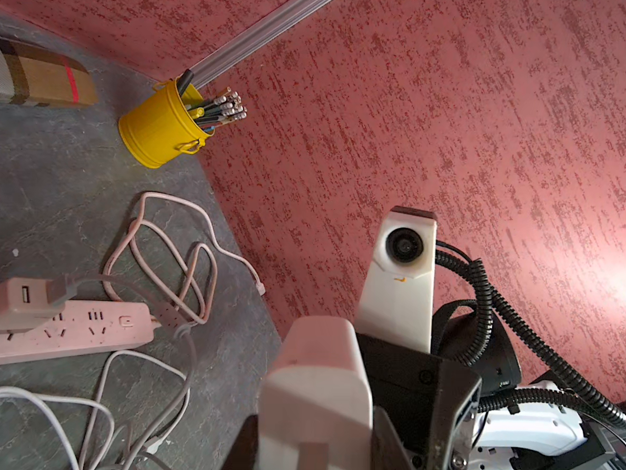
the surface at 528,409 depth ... 14.6 inches
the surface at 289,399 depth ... 3.2 inches
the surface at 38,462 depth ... 11.3 inches
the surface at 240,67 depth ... 32.0 inches
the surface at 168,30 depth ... 25.2 inches
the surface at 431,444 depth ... 5.7 inches
